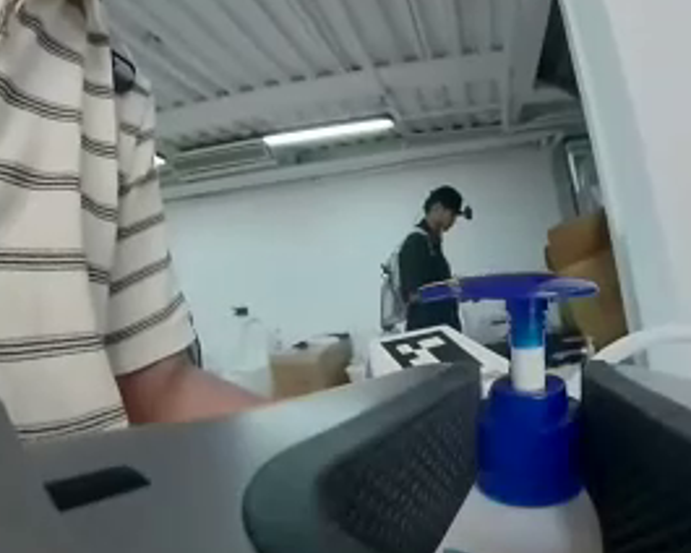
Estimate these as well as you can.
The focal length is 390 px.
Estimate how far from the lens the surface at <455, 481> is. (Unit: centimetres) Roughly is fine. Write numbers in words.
ten centimetres
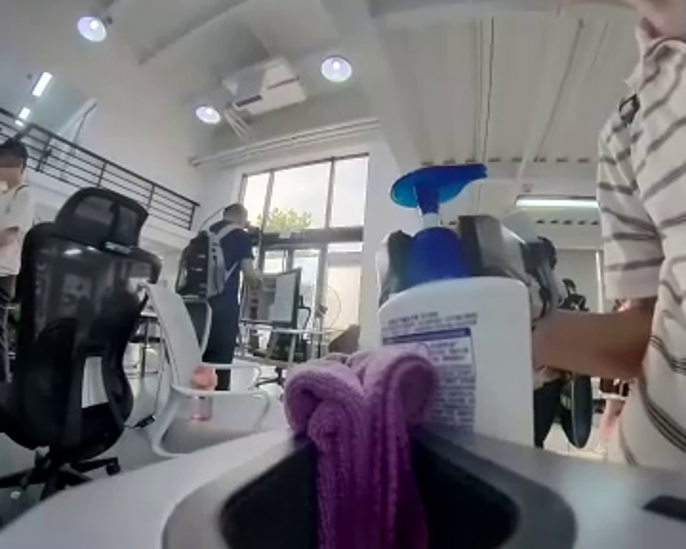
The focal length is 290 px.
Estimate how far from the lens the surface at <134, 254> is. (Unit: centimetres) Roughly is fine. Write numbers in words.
eighty-three centimetres
